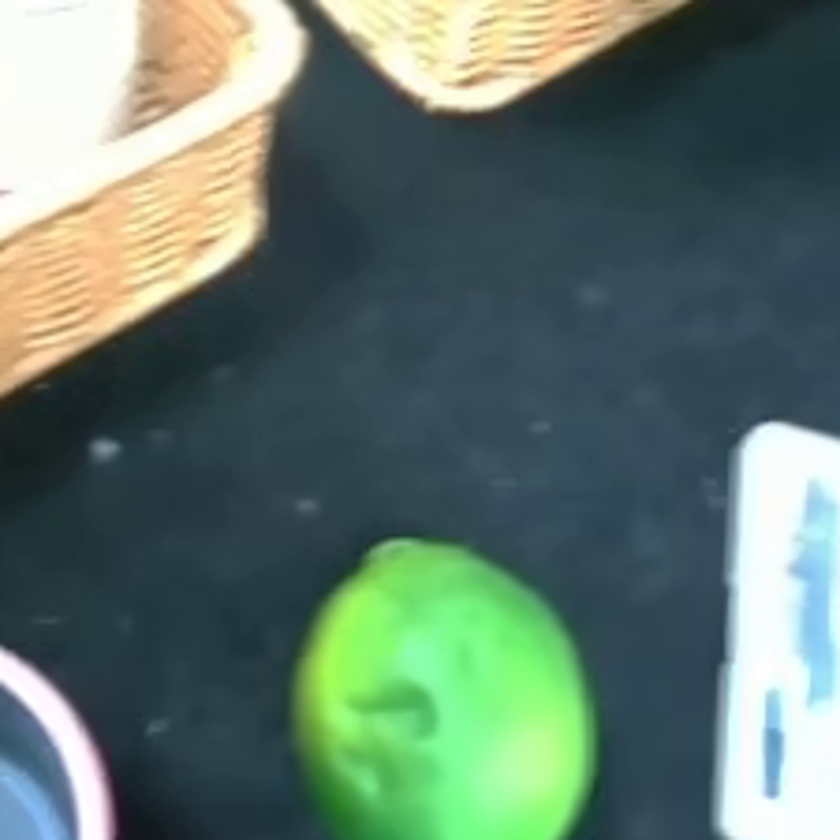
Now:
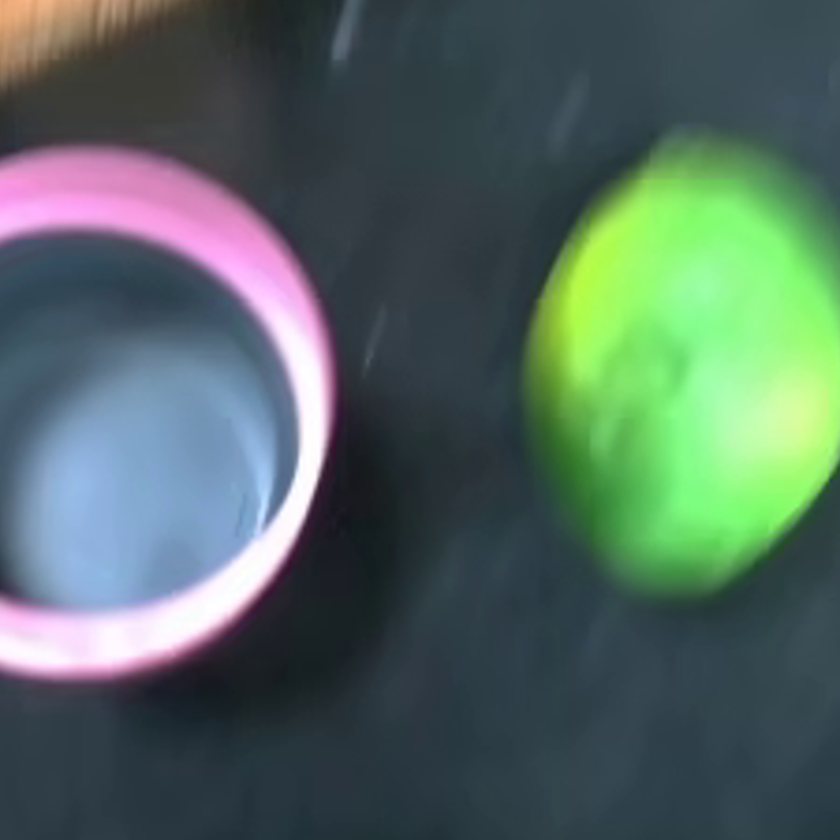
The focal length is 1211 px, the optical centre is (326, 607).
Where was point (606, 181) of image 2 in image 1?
[352, 552]
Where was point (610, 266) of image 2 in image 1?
[357, 628]
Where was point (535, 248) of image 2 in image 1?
[297, 616]
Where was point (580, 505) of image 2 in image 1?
out of view
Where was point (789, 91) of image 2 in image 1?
[498, 462]
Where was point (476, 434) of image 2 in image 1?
[263, 793]
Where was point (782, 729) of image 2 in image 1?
out of view
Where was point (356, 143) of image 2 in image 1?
[123, 542]
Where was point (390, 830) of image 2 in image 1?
out of view
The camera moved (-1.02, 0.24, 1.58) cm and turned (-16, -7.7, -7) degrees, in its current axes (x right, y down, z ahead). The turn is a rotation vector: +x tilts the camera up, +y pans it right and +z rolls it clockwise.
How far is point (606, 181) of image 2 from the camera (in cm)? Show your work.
In image 1: (352, 552)
Lens distortion: small
Corrected for the turn = (352, 552) rotated by (16, 7.7, 7) degrees = (552, 211)
Disparity in x = 552 − 606 = -54 px
Pixels from centre = 552 − 326 = 226 px
Depth = (focal length × move right − pixels from centre × move ahead) / disparity = (1211 × (-1.02) − 226 × 1.58) / (-54) = (-1235.22 − 357.08) / (-54) = -1592.3 / (-54) = 29.5 cm
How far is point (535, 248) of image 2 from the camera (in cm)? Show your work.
In image 1: (297, 616)
Lens distortion: small
Corrected for the turn = (297, 616) rotated by (16, 7.7, 7) degrees = (484, 275)
Disparity in x = 484 − 535 = -51 px
Pixels from centre = 484 − 326 = 158 px
Depth = (focal length × move right − pixels from centre × move ahead) / disparity = (1211 × (-1.02) − 158 × 1.58) / (-51) = (-1235.22 − 249.64) / (-51) = -1484.86 / (-51) = 29.1 cm
